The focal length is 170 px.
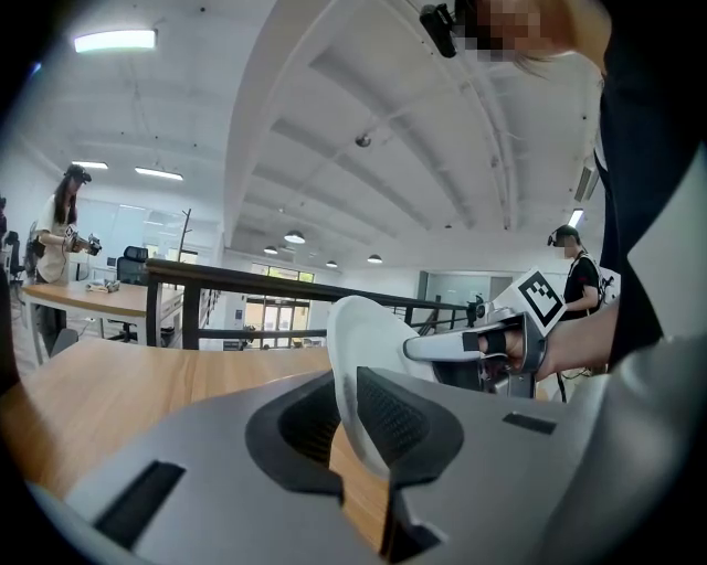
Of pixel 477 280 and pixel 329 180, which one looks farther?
pixel 477 280

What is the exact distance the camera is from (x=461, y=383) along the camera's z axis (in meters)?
0.17

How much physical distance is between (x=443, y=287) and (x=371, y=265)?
10.815ft

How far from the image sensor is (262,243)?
6.80 meters

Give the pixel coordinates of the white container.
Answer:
[363, 354]

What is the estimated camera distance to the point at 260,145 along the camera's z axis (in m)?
2.60

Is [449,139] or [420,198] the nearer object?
[449,139]

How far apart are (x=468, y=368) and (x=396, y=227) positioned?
686.9 centimetres

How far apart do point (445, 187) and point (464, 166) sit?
741mm

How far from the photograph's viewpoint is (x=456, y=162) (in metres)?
2.61

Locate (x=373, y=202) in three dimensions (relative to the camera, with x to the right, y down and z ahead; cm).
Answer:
(64.9, -255.2, 484.5)

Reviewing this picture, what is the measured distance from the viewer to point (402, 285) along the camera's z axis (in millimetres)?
6961

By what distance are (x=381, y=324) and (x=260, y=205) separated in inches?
249.29

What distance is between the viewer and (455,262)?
18.632 feet

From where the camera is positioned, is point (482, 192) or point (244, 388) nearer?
point (244, 388)

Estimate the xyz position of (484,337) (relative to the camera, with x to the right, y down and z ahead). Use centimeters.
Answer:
(14.7, 5.8, 15.5)

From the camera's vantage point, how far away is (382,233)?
6.91 metres

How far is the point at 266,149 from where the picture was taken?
2.86m
